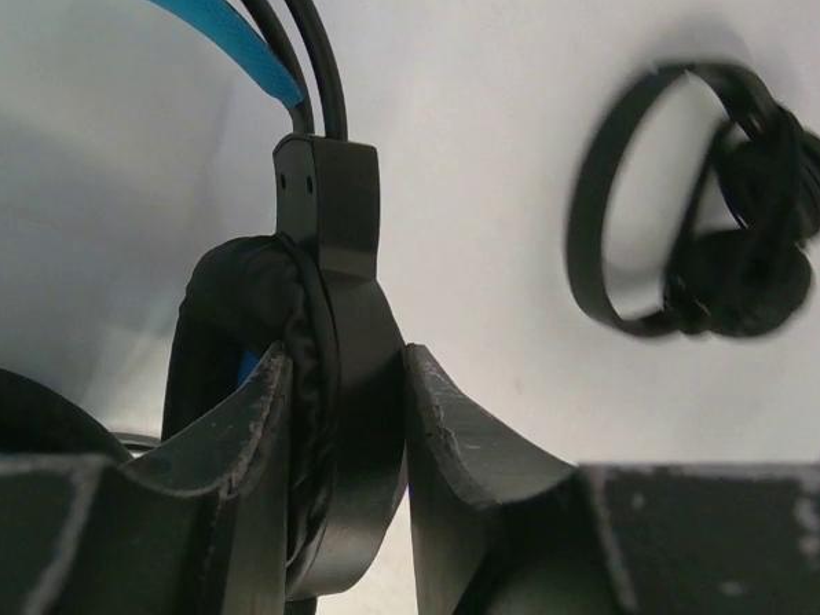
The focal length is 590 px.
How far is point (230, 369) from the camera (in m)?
0.172
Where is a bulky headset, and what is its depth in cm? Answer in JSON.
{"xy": [284, 288], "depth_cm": 14.3}
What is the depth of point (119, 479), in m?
0.040
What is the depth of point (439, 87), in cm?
24.3
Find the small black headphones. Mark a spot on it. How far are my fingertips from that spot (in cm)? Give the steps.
Where the fingertips would meet: pixel (353, 356), depth ≈ 14.9 cm
Small black headphones: pixel (738, 277), depth ≈ 33.1 cm
Forward = object depth − fingertip depth = 33.1 − 14.9 = 18.2 cm
Right of the fingertips ≈ 21.3 cm
Down from the fingertips ≈ -2.3 cm
Distance = √(forward² + right² + down²) = √(18.2² + 21.3² + (-2.3)²) = 28.1 cm
